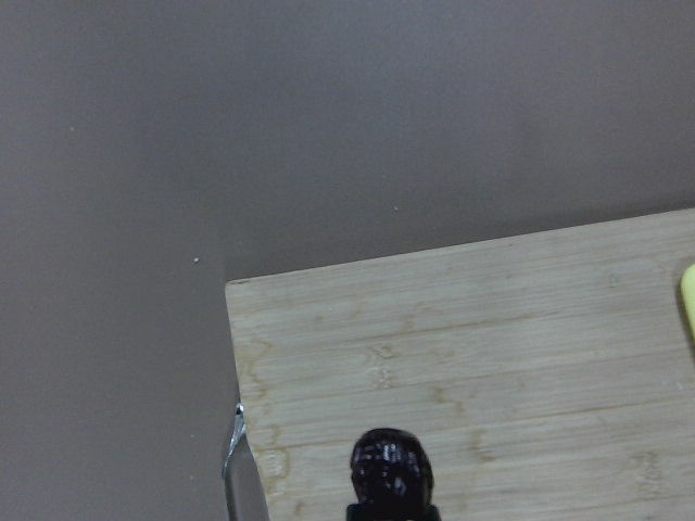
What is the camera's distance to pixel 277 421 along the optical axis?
0.826ft

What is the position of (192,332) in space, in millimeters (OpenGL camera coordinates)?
(-85, -40, -273)

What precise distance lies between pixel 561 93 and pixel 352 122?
109 millimetres

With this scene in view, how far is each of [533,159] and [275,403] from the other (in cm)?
18.2

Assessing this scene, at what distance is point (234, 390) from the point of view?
270 millimetres

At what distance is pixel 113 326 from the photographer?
0.911 ft

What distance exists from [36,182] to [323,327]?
0.184m

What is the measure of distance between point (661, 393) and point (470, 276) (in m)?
0.104

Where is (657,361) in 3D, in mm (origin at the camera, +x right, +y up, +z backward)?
(146, -49, -236)

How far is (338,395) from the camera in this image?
24.9cm

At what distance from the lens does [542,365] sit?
9.49 inches

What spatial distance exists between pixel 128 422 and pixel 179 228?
0.362 ft

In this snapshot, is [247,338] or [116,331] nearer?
[247,338]

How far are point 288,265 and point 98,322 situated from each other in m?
0.112

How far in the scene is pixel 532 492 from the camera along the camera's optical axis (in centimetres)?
24.0

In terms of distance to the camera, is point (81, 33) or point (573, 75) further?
point (81, 33)

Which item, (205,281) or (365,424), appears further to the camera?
(205,281)

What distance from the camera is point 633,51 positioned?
0.842ft

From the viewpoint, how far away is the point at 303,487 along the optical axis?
0.821 feet

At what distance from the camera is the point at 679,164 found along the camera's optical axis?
0.831 ft

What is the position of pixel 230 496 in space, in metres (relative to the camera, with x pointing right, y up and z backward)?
(-0.063, -0.127, -0.268)
